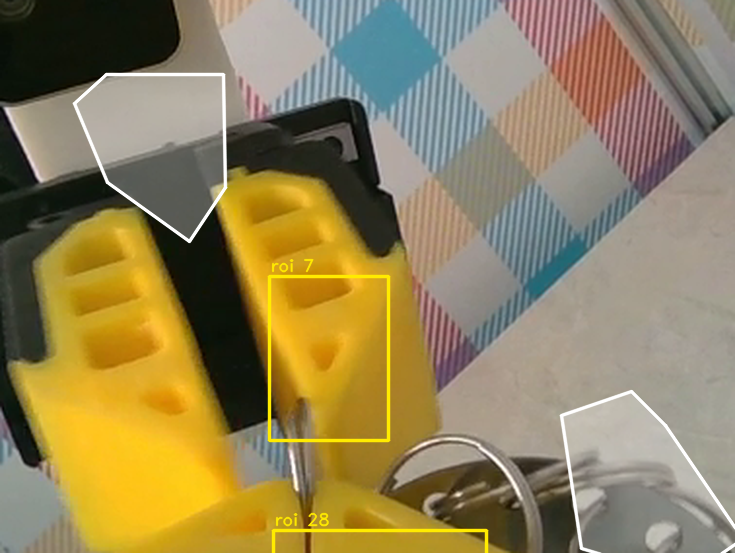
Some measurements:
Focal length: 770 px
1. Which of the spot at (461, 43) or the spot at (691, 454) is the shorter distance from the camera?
the spot at (691, 454)
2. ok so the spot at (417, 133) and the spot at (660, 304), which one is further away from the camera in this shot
the spot at (417, 133)
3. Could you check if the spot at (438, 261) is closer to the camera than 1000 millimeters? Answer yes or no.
yes
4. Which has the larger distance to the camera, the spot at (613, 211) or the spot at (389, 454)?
the spot at (613, 211)
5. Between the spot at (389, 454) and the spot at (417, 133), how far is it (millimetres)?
about 734 millimeters
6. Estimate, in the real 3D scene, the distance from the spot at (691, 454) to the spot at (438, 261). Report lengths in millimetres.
about 364 millimeters
